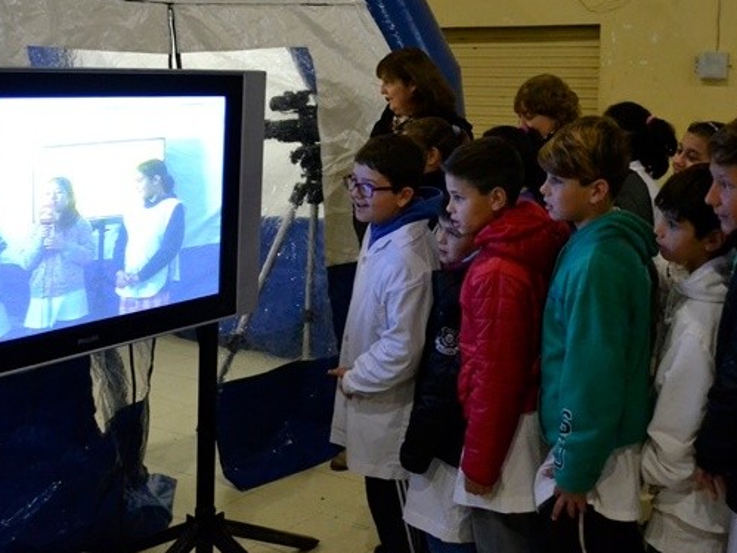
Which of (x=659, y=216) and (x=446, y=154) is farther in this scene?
(x=446, y=154)

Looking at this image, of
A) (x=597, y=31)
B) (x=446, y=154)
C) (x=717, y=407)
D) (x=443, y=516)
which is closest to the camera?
(x=717, y=407)

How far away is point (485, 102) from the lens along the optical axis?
791 centimetres

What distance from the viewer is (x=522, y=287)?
2.41 metres

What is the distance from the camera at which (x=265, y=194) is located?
412 cm

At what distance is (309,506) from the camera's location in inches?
151

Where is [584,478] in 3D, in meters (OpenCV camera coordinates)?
(0.46, 0.43, 2.29)

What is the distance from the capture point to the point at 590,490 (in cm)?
233

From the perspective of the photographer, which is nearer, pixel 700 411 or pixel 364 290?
pixel 700 411

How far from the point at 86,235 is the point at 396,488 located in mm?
1106

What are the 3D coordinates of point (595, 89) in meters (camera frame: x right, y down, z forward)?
(1.54, -1.27, 7.17)

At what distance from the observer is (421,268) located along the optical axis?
279 centimetres

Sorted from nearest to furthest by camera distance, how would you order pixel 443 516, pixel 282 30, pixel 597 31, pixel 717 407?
pixel 717 407 < pixel 443 516 < pixel 282 30 < pixel 597 31

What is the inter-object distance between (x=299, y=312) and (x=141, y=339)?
1.29 meters

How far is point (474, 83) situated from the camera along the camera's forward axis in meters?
7.92

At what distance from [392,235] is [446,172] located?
0.35 m

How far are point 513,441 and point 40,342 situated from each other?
1.19 m

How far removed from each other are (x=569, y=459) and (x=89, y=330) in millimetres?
1282

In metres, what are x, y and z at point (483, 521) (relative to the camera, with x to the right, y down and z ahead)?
(0.28, 0.59, 2.57)

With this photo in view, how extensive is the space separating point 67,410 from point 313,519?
983 millimetres

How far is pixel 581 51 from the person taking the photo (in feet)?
23.7

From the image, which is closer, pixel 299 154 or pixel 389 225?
pixel 389 225

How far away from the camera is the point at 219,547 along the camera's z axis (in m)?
3.19
